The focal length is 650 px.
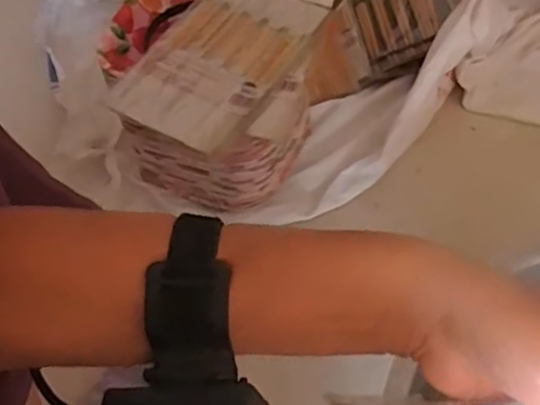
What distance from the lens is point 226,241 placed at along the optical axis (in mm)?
286

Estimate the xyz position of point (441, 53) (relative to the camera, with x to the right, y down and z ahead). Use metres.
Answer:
(0.191, -0.166, 0.723)

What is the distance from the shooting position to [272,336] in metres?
0.295

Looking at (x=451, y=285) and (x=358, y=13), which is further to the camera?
(x=358, y=13)

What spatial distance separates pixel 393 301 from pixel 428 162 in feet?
1.725

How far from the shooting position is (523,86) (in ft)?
2.701

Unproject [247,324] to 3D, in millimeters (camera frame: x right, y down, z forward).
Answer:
(-10, 54, 290)

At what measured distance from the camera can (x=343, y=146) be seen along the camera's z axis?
76.7 centimetres

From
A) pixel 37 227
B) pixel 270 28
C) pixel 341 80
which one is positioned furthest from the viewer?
pixel 341 80

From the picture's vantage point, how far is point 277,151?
2.210 feet

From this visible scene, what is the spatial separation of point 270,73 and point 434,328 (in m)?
0.364

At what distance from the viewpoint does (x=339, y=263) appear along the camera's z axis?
0.272m

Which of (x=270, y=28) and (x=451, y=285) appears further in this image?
(x=270, y=28)

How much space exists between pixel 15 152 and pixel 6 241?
14.9cm

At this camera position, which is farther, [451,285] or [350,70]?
[350,70]

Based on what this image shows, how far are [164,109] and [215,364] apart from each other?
321 millimetres

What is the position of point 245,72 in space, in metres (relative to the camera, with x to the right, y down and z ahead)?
(-0.022, -0.117, 0.588)

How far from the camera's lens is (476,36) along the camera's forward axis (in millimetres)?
763

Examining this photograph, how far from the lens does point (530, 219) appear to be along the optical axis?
0.726 metres

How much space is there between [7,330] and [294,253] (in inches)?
4.93

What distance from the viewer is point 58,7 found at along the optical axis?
94.0 centimetres

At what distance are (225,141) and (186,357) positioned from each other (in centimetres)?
28.5

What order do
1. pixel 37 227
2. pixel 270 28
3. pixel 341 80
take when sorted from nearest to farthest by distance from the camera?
pixel 37 227, pixel 270 28, pixel 341 80
